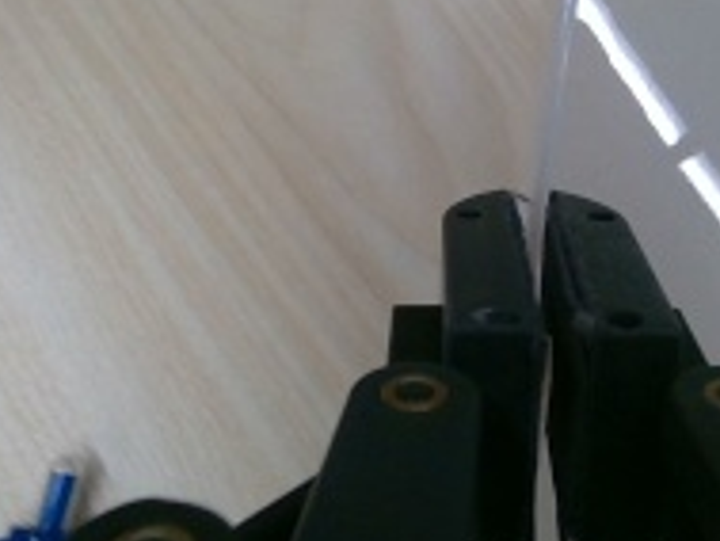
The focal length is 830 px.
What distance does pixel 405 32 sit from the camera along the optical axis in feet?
0.574

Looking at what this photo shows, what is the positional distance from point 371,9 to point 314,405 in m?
0.084

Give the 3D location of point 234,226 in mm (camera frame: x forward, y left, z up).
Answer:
(164, 24, 9)

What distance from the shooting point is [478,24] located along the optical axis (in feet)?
0.578

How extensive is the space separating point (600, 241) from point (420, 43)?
0.320ft

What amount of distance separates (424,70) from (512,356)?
11.1cm

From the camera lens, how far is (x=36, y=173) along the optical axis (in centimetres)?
16.5

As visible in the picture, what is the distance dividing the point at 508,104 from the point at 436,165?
0.021 m

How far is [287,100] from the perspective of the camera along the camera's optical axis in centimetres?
17.0

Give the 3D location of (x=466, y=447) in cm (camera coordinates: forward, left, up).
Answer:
(6.4, -0.8, -1.3)

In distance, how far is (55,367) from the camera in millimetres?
158

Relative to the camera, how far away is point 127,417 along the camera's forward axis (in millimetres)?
156

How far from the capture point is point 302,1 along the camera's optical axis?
17.5cm

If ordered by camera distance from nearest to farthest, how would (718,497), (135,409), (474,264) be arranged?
(718,497) < (474,264) < (135,409)

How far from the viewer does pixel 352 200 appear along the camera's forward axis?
167 mm

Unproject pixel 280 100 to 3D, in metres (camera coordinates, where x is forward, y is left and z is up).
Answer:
(0.170, 0.016, 0.035)

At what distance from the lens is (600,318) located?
7.4 cm

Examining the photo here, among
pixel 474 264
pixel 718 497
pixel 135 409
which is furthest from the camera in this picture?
pixel 135 409

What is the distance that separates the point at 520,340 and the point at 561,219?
0.088 feet

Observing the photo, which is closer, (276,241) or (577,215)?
(577,215)

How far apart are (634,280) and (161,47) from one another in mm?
122

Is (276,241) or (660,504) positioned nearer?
(660,504)

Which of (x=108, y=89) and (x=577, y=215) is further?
(x=108, y=89)
